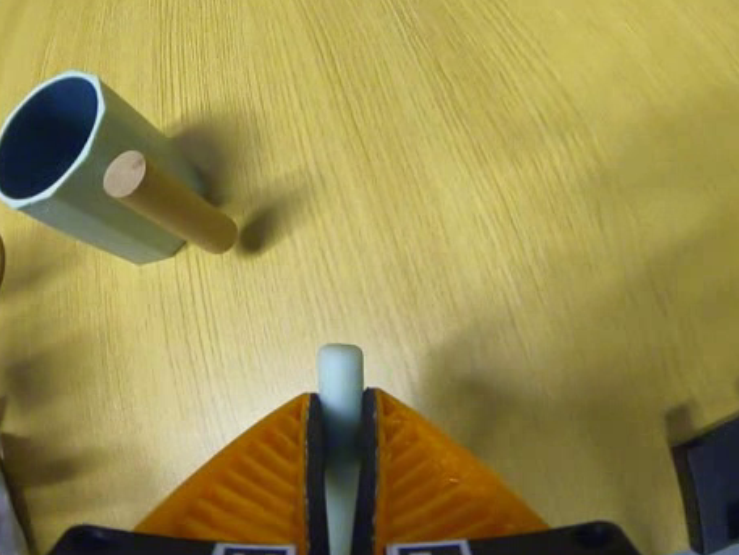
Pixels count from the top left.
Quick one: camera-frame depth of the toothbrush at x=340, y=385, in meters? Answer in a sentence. From the lens, the toothbrush at x=340, y=385 is about 0.14 m away.
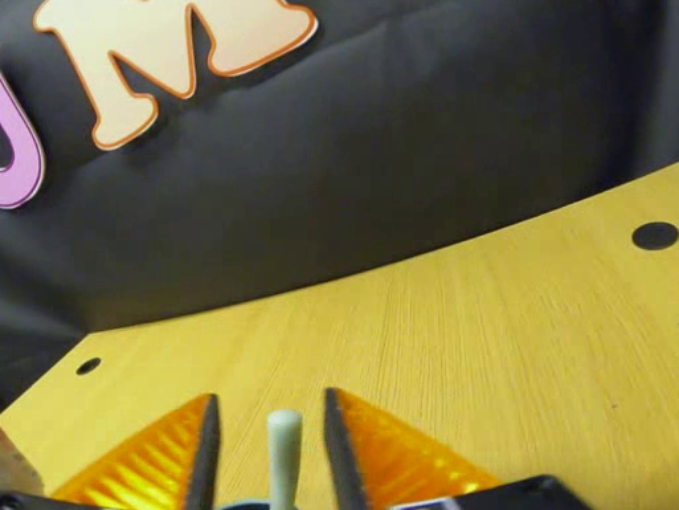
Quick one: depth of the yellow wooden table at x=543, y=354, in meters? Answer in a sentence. From the lens, the yellow wooden table at x=543, y=354 is about 0.32 m away.
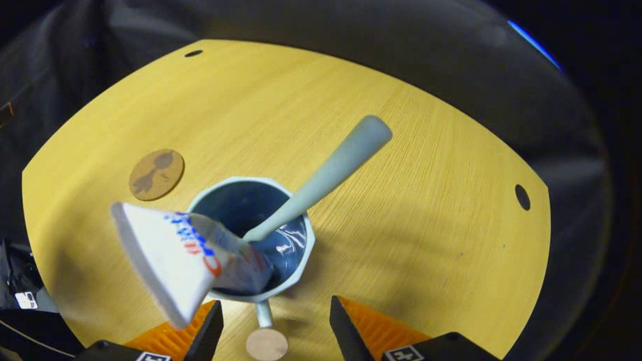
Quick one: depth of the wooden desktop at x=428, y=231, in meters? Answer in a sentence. From the lens, the wooden desktop at x=428, y=231 is about 0.23 m away.
